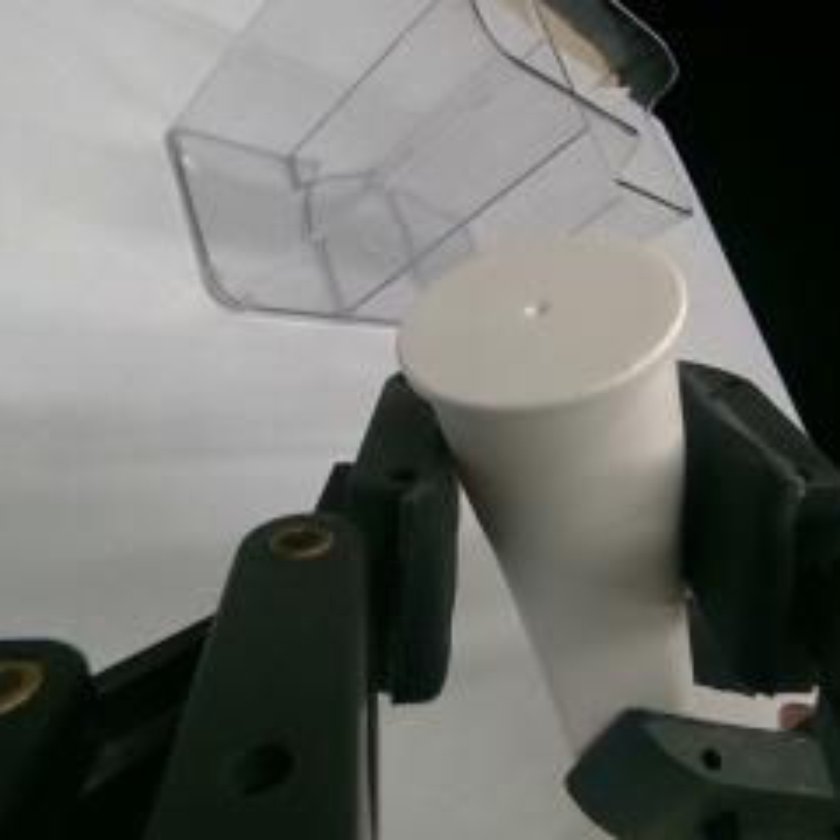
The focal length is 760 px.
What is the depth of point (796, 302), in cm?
69.8
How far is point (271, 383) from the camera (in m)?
0.203
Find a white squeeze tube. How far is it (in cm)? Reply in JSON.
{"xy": [540, 334], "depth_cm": 8.1}
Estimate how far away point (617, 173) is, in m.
0.198
